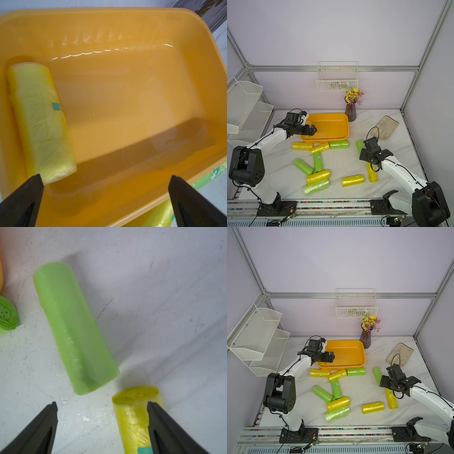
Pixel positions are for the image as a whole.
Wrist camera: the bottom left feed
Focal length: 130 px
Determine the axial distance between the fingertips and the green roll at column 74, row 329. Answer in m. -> 0.059 m.
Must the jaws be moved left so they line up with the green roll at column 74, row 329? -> Yes
